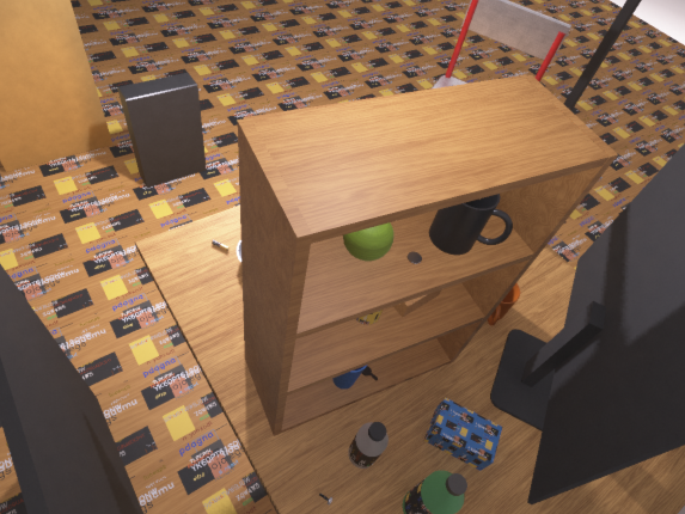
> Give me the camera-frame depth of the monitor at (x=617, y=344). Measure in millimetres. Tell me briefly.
Looks like 759mm.
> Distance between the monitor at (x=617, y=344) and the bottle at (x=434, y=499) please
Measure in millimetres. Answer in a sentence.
I'd say 385mm.
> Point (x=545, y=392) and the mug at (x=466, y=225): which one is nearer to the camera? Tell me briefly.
Closer: the mug at (x=466, y=225)
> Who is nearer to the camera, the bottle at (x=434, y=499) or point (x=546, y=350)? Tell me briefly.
The bottle at (x=434, y=499).
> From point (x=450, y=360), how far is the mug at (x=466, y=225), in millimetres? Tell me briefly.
Just about 482mm.
